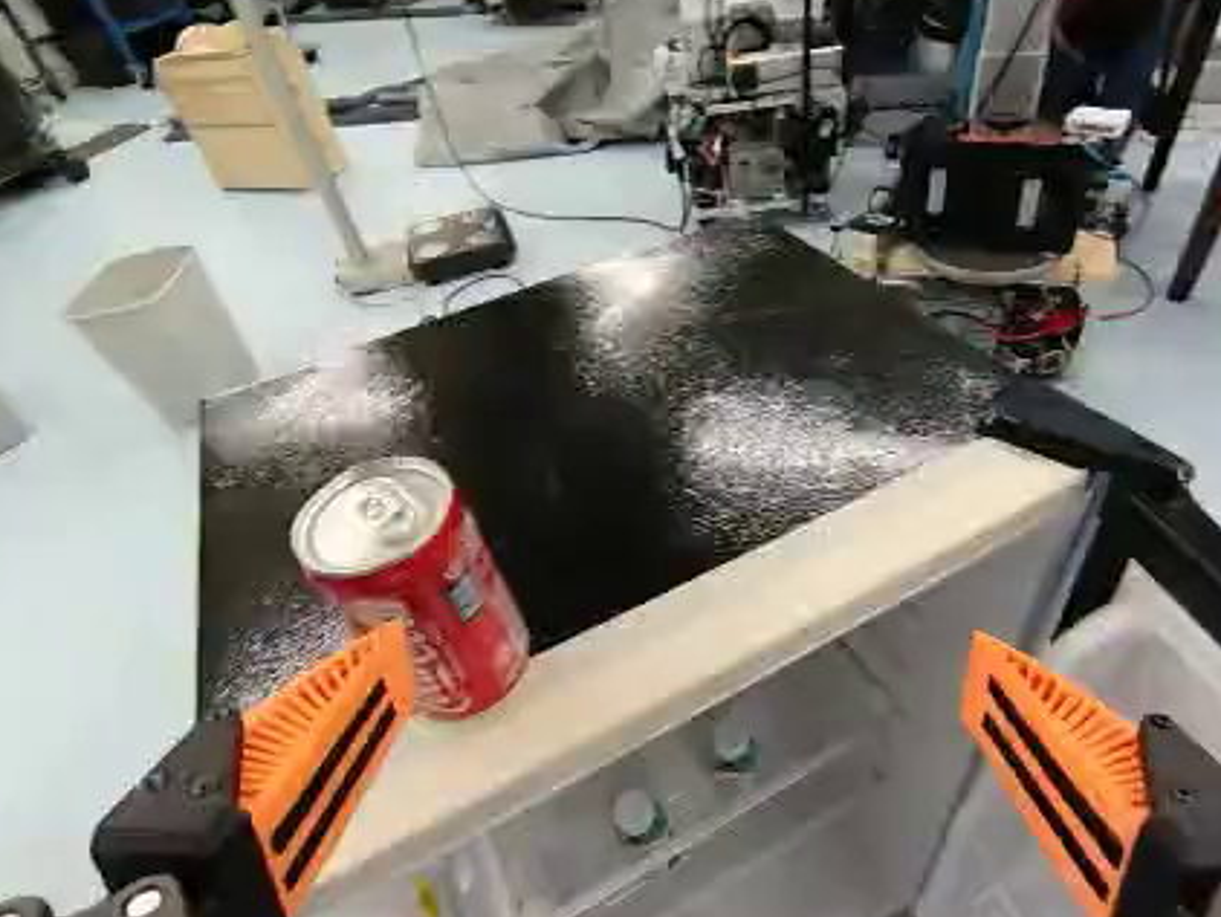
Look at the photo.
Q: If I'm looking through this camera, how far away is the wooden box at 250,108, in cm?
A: 287 cm
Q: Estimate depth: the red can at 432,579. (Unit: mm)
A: 261 mm
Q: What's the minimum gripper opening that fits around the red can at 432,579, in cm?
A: 6 cm
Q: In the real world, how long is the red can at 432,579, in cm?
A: 12 cm
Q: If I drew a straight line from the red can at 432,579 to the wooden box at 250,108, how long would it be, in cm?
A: 356 cm
